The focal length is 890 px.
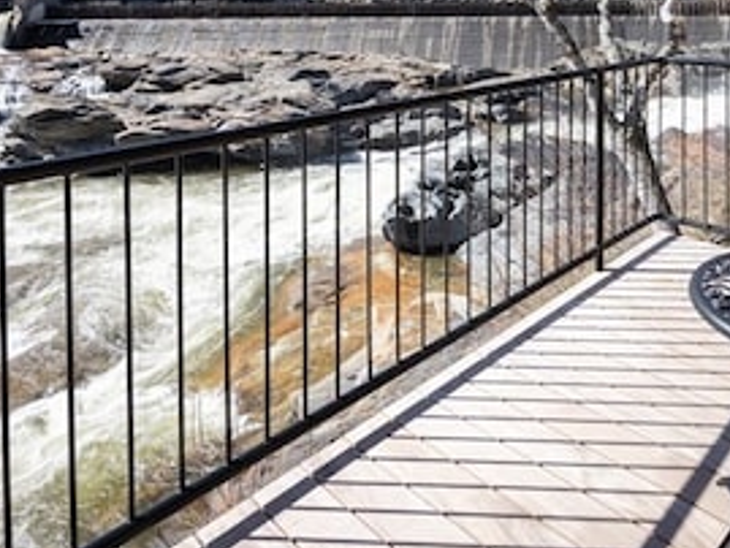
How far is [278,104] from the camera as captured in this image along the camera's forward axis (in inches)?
689

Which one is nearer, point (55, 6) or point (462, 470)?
point (462, 470)

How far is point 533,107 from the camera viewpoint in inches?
634

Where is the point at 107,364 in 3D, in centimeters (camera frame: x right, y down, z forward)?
(-225, 77, 845)

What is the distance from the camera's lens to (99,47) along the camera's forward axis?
1142 inches

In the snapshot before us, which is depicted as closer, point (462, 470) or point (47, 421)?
point (462, 470)

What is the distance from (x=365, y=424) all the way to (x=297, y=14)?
2539 centimetres

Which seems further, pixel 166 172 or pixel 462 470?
pixel 166 172

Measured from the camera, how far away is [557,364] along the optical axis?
3.13 metres

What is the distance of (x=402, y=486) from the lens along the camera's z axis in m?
2.43

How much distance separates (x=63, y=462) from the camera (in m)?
6.64

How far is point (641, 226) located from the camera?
175 inches

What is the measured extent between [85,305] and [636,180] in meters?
5.62

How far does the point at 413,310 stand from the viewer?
8.12m

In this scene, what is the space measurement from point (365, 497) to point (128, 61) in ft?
80.1

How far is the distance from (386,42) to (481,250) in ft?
49.7

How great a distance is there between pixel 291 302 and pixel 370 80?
35.0ft

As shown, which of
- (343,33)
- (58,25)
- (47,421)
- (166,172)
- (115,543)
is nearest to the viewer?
(115,543)

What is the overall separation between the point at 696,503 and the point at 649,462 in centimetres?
23

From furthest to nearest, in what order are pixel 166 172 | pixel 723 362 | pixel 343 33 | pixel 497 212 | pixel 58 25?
1. pixel 58 25
2. pixel 343 33
3. pixel 166 172
4. pixel 497 212
5. pixel 723 362

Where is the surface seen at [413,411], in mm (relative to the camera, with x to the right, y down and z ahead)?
(164, 419, 2847)

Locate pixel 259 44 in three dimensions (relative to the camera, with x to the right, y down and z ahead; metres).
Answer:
(-3.08, -6.85, 26.41)

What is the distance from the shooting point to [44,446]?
6922 mm
